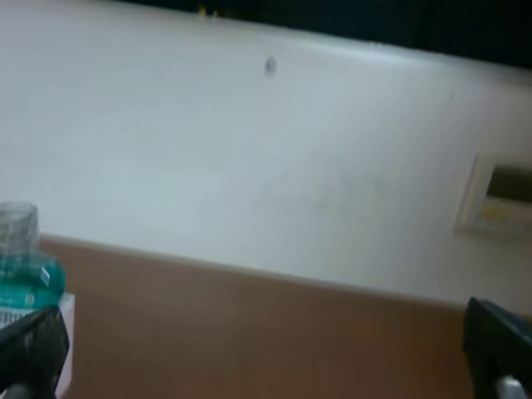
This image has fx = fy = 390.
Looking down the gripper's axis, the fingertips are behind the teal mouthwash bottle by 169 mm.
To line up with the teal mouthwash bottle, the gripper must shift left.
